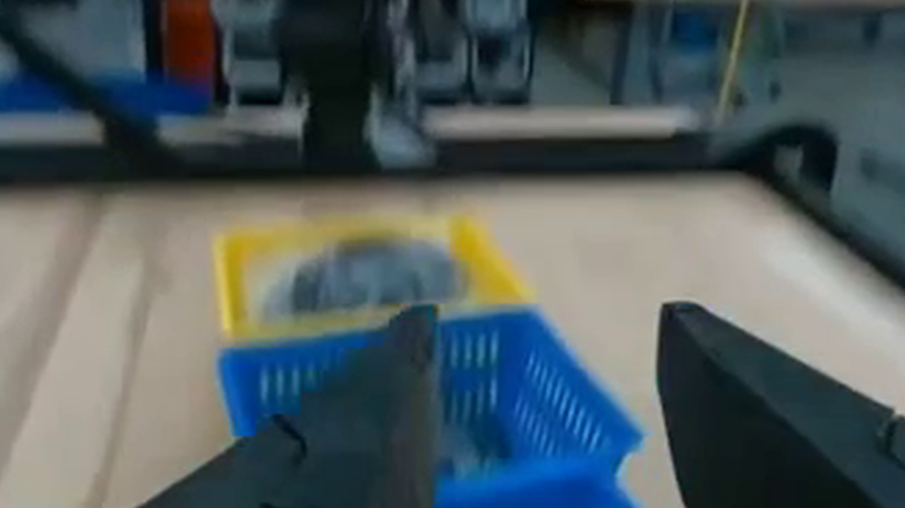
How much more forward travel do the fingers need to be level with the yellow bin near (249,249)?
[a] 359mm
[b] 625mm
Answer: a
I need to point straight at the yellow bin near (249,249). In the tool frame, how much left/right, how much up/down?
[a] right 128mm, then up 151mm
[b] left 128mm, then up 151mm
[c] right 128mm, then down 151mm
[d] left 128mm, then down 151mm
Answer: d
